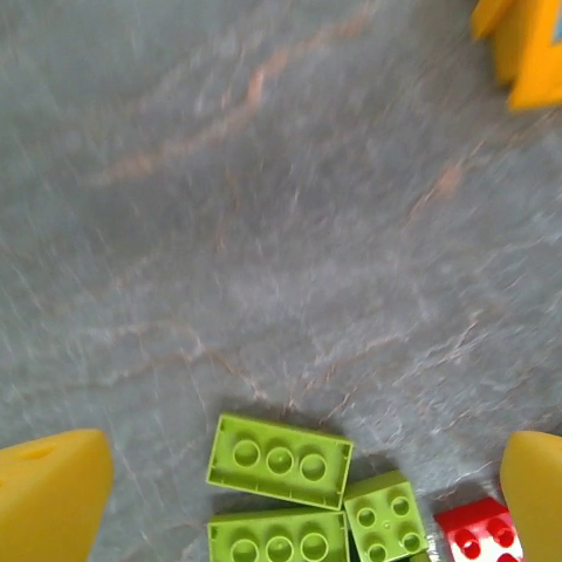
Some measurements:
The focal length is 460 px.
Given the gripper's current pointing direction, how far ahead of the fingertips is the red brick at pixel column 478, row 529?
7 centimeters

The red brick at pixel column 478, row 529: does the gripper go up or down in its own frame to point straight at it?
down

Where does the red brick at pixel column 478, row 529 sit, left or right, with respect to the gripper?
right

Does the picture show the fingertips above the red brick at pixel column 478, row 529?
yes

